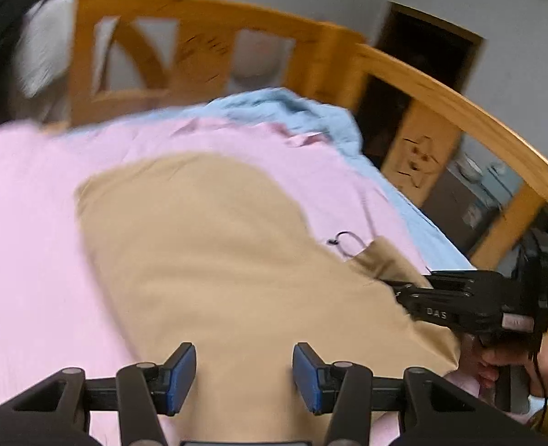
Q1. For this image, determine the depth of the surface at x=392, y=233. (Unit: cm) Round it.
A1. 48 cm

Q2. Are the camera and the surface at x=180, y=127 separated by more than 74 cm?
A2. no

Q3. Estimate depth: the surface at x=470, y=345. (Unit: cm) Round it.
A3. 28 cm

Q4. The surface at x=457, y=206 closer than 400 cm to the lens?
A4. yes

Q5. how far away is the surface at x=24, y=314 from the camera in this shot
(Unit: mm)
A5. 230 mm

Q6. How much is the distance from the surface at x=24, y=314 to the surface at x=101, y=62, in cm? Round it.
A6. 85 cm

